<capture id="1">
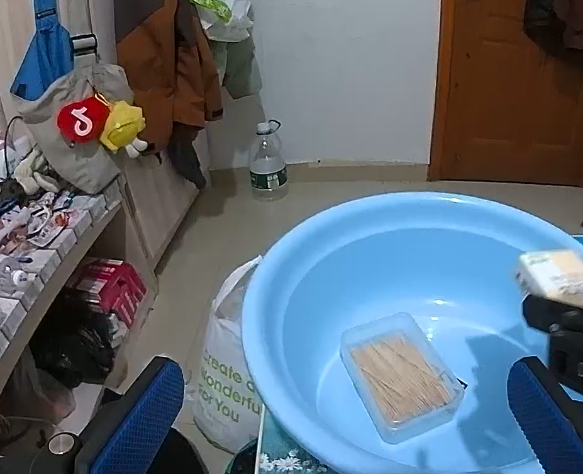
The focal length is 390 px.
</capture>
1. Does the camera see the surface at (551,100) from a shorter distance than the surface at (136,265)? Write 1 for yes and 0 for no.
0
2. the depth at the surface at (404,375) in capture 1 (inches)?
The depth is 10 in.
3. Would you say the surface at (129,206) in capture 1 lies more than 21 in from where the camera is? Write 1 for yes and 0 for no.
1
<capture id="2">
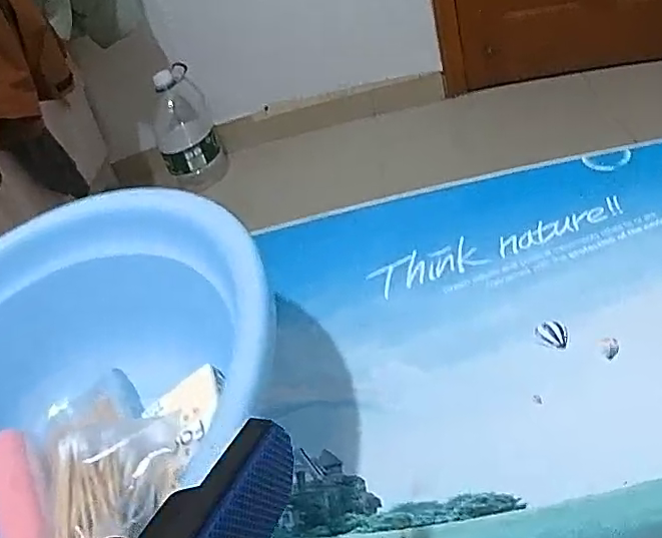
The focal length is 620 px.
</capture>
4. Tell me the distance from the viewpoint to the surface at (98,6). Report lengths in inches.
Somewhere near 48 in.
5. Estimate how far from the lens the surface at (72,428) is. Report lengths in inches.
10 in.
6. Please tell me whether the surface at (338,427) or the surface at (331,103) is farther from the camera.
The surface at (331,103), by depth.
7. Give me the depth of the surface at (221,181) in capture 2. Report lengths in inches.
About 64 in from the camera.
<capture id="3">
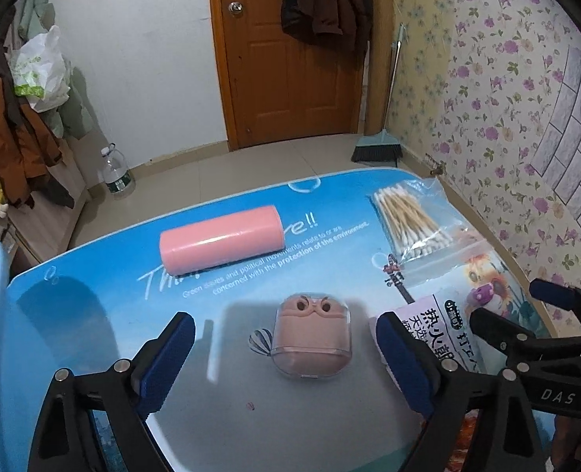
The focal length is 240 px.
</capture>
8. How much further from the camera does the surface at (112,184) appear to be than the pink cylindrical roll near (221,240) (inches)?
Estimated 36 in.
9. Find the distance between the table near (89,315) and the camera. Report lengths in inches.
Roughly 5 in.
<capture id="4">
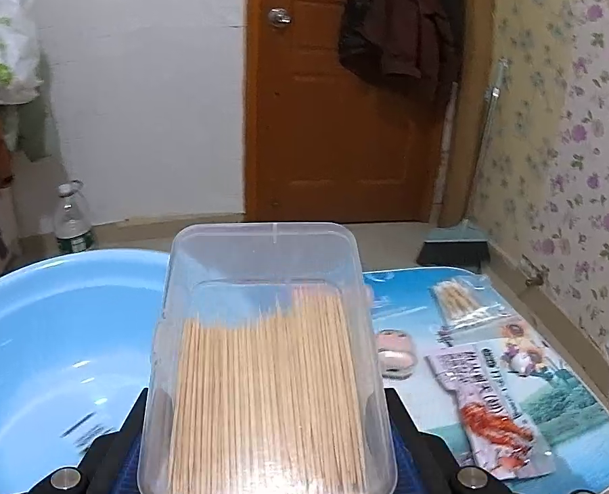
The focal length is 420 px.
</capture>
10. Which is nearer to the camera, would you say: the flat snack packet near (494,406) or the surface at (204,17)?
Going with the flat snack packet near (494,406).
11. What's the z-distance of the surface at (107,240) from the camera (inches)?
The camera is 63 in from the surface at (107,240).
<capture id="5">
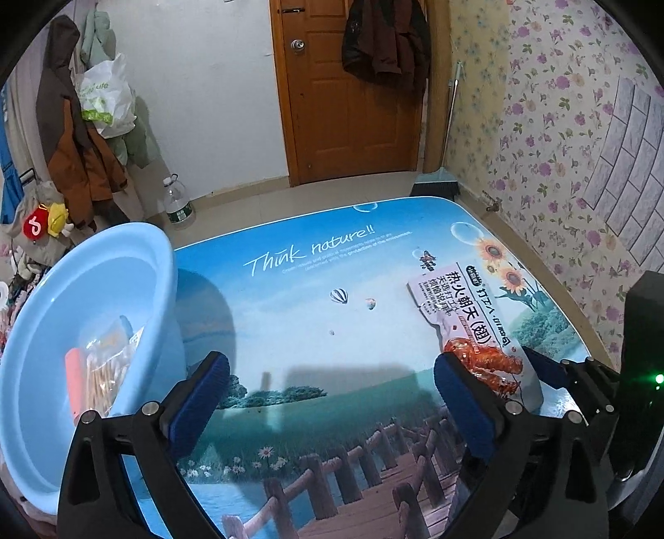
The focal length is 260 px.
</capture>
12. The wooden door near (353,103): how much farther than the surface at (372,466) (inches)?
About 43 in.
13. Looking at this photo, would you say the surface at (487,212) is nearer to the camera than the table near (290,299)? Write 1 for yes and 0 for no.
0
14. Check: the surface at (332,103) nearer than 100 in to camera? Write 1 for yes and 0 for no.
1
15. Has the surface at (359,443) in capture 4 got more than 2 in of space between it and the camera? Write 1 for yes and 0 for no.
1
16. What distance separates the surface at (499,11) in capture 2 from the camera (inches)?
It's 58 in away.
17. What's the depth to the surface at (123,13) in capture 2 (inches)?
About 51 in.
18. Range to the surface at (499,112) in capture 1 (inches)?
Roughly 56 in from the viewpoint.
